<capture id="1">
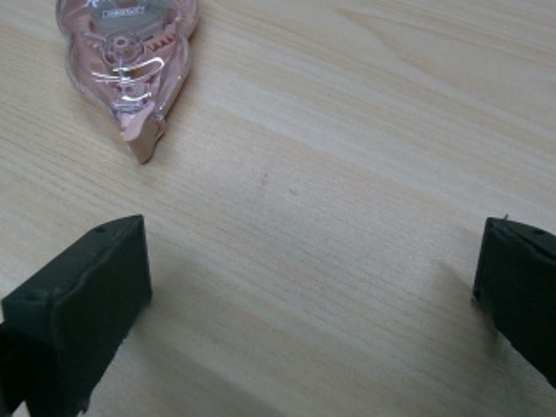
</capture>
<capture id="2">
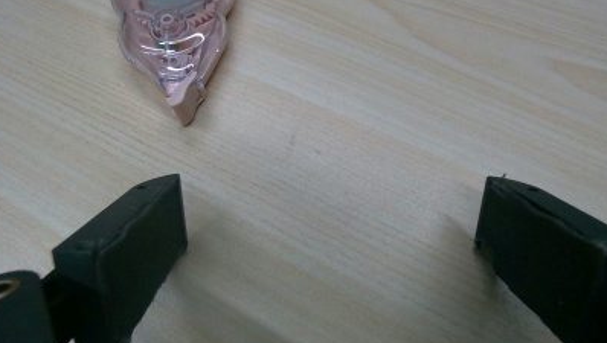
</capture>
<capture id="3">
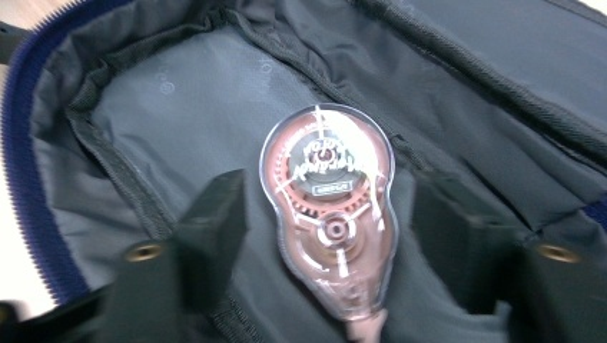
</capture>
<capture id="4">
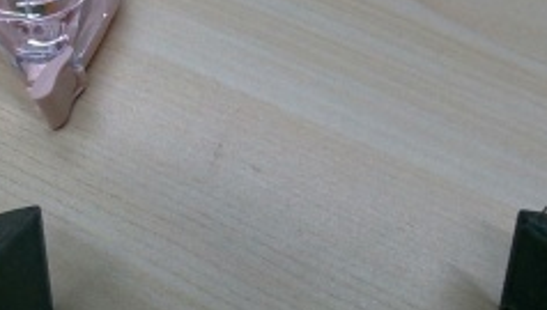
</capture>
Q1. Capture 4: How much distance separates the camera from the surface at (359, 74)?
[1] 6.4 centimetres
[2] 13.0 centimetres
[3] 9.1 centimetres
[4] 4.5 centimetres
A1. [2]

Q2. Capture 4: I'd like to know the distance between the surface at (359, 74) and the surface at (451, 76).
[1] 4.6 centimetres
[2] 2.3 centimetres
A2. [2]

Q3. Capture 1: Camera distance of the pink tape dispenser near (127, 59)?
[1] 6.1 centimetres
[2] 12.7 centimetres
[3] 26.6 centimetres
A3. [2]

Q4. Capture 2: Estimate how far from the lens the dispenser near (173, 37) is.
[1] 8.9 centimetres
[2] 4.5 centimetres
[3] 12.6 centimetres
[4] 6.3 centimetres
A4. [3]

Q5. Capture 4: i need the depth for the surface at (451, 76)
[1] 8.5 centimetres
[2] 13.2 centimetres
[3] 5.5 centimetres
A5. [2]

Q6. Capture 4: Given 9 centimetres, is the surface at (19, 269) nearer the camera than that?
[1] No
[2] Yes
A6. [2]

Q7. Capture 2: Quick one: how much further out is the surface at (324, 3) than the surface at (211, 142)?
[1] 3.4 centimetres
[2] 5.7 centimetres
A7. [1]

